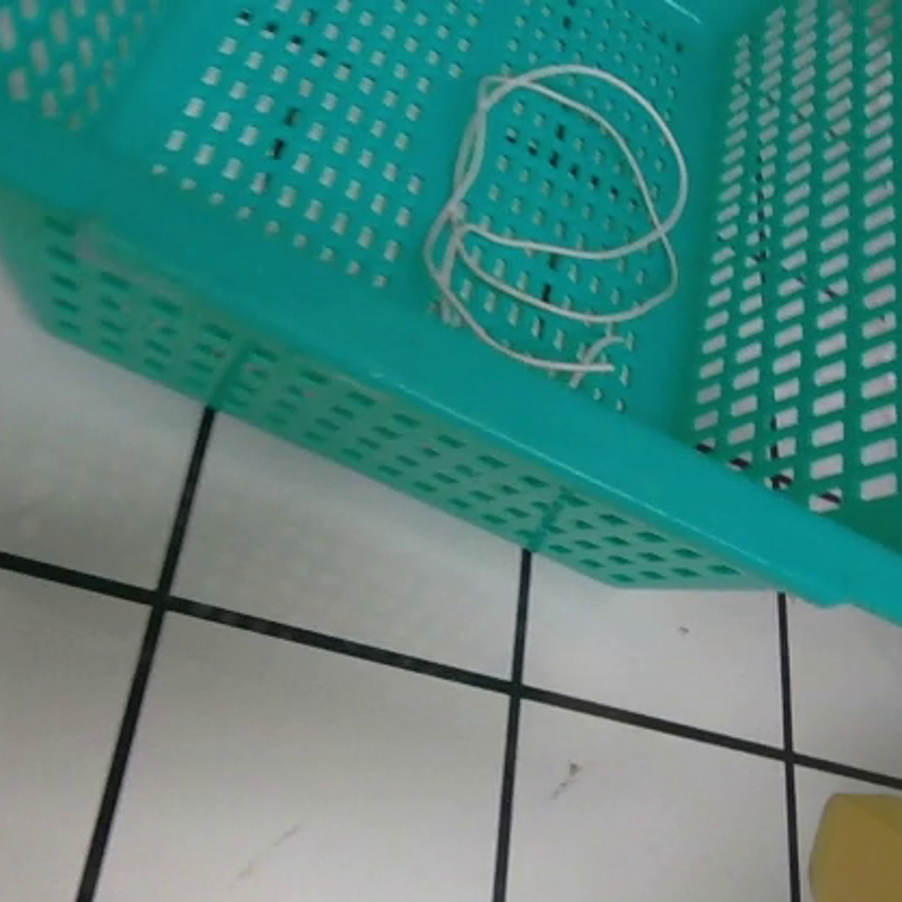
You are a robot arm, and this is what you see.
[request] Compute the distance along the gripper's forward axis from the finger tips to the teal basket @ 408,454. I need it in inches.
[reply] 4.6 inches
